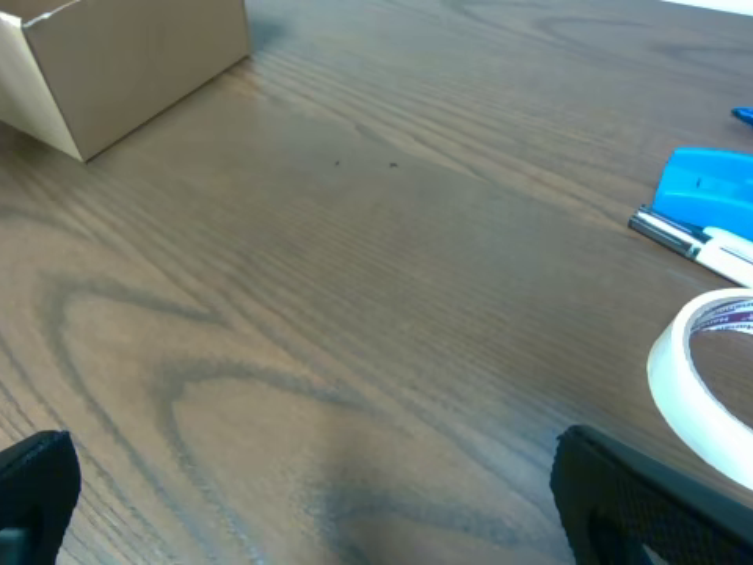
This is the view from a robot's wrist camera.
Query: To shove the tape roll toward the middle of the image, which side of it do you press on, right or left?
[A] left [B] right
Result: B
Query: Taking x to grow rightward, would the offset dx = x_centre - x_object for the box at 74,68 be negative or positive?
[A] negative [B] positive
Result: B
Query: The tape roll would fall on which page of a book spread, right or left, if the image is printed mirrored?
[A] left [B] right
Result: A
